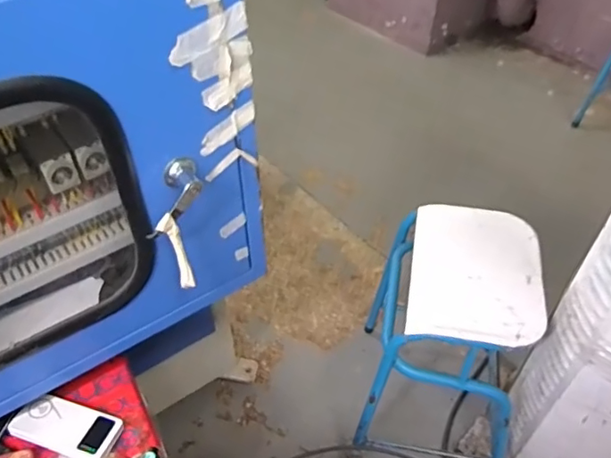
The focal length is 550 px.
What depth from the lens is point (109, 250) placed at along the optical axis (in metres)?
0.817

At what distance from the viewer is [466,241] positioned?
1051mm

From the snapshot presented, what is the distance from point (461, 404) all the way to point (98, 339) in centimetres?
94.6

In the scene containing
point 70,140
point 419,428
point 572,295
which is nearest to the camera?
point 70,140

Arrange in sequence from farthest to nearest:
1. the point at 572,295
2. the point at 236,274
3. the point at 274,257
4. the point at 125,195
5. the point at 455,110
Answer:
the point at 455,110
the point at 274,257
the point at 572,295
the point at 236,274
the point at 125,195

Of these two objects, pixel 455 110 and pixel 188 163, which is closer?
pixel 188 163

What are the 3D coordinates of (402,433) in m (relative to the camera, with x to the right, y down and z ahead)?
(0.231, 0.489, 1.298)

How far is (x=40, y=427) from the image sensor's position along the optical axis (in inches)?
29.54

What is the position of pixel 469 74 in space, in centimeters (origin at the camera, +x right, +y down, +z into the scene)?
(75.6, -71.1, 266.4)

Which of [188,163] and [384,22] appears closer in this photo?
[188,163]

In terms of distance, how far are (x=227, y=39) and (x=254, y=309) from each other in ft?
3.553

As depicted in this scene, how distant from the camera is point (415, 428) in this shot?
4.287ft

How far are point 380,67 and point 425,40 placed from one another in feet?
0.839

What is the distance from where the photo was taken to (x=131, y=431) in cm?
76.2

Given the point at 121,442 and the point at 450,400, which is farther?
the point at 450,400

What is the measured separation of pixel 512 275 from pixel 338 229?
85.8cm

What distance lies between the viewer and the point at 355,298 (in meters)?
1.593

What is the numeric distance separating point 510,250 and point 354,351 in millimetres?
581

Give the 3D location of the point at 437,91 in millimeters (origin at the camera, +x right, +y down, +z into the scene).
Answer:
(591, -616, 2578)

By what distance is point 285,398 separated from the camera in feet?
4.549

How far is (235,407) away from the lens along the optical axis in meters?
1.349

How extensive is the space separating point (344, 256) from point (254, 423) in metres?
0.608

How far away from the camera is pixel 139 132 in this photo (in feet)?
1.995
